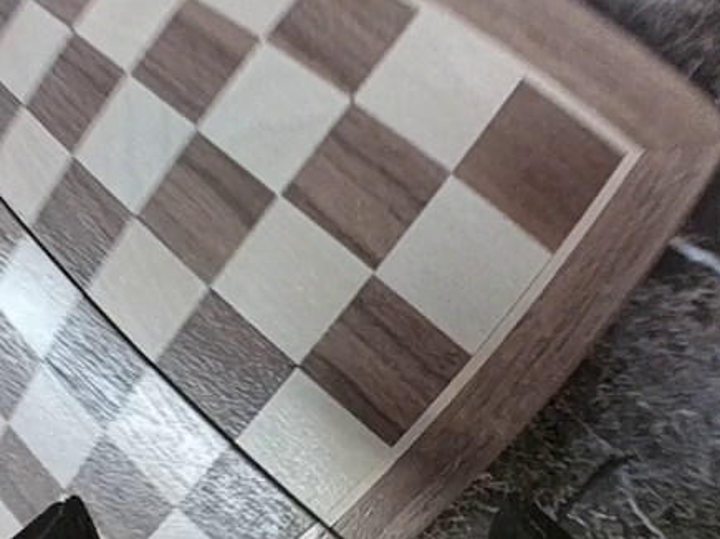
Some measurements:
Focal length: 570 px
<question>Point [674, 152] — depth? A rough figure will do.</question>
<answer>122 millimeters.</answer>
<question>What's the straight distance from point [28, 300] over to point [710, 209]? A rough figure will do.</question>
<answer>206 millimeters.</answer>
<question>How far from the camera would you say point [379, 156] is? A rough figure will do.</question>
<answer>135 millimeters.</answer>
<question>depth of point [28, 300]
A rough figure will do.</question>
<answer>156 millimeters.</answer>
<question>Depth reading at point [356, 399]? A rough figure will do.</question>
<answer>136 millimeters.</answer>
